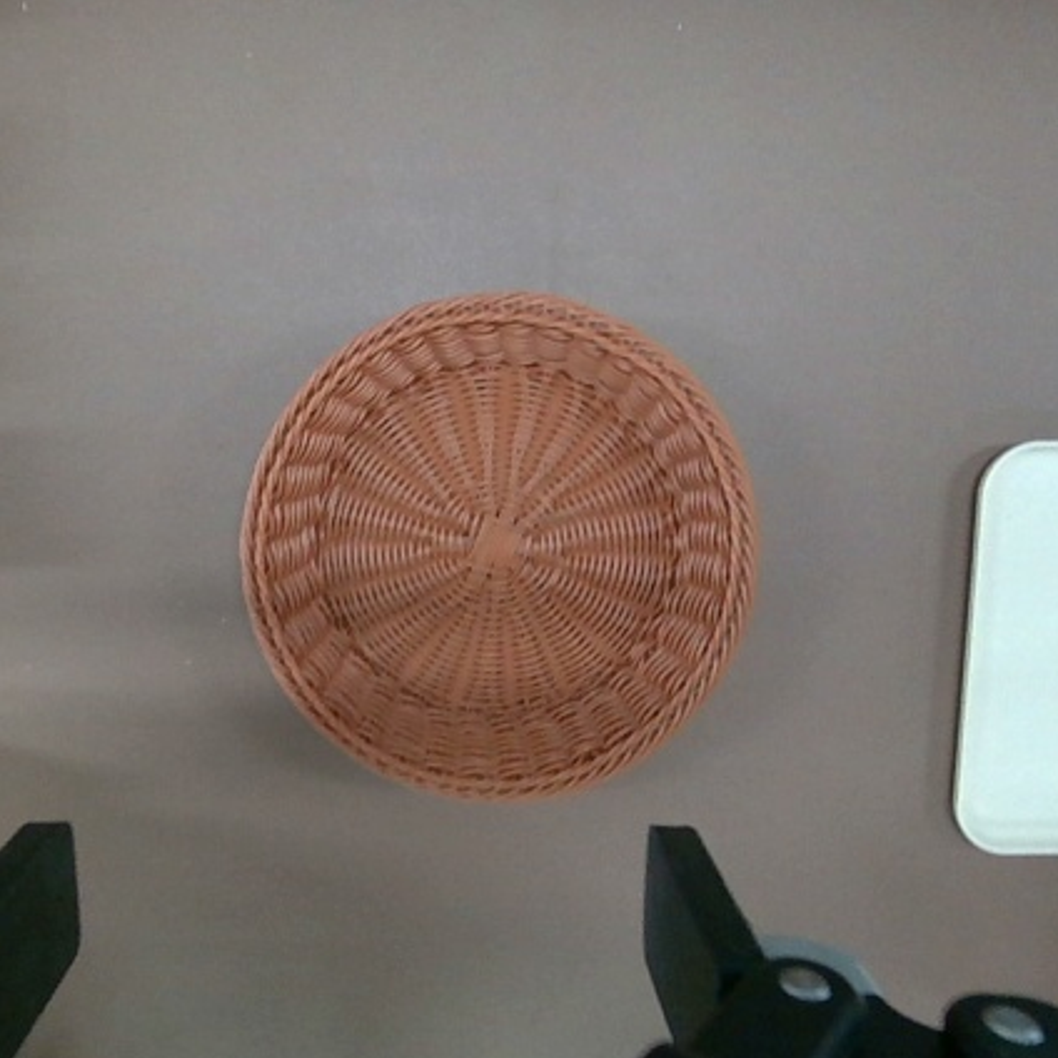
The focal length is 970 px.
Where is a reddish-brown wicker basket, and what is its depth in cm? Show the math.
Pixel: (497, 540)
Edges: (243, 546), (754, 546)
Apparent size = 754 - 243 = 511 px
True size ~ 28.8 cm
Depth = focal length * true size / apparent size = 970 * 28.8 / 511 = 54.7 cm
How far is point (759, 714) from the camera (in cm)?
61.7
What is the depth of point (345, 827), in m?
0.631
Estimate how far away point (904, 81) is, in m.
0.564
